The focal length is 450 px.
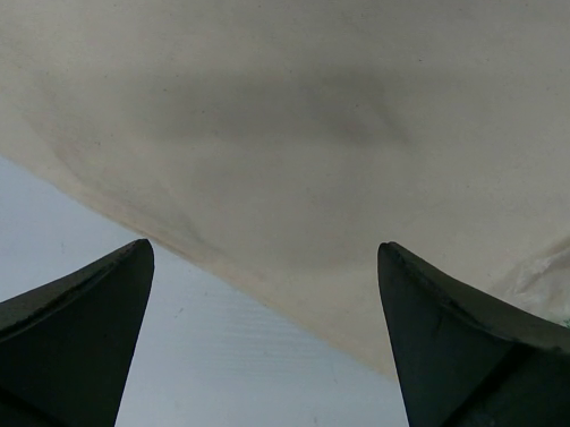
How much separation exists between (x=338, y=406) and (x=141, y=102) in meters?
0.225

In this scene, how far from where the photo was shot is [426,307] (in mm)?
101

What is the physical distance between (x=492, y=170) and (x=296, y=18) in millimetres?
112

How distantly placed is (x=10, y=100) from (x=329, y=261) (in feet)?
0.564

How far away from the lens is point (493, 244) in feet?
0.734

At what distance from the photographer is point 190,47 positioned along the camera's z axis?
0.609ft

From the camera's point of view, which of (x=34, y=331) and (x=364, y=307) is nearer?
(x=34, y=331)

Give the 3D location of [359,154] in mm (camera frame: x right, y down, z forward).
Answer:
(34, -27, 205)

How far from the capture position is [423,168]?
0.678 ft

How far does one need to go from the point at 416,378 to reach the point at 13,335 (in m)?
0.087

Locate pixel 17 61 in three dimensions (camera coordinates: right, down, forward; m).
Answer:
(-0.118, -0.067, 0.192)

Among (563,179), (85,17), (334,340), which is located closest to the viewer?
(85,17)

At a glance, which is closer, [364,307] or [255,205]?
[255,205]

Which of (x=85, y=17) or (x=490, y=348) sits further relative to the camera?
(x=85, y=17)

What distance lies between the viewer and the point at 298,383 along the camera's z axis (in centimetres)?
28.7

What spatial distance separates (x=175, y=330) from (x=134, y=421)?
0.100 meters

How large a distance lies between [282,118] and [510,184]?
0.363ft

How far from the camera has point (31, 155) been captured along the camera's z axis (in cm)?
21.7

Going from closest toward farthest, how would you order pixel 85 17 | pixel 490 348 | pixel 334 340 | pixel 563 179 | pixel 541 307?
pixel 490 348, pixel 85 17, pixel 563 179, pixel 541 307, pixel 334 340

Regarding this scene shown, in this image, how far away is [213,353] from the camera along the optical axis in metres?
0.279

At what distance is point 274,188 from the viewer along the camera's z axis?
0.710ft

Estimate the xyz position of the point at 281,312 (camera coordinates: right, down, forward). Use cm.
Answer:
(-0.2, 5.6, 25.5)

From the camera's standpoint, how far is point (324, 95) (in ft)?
0.633
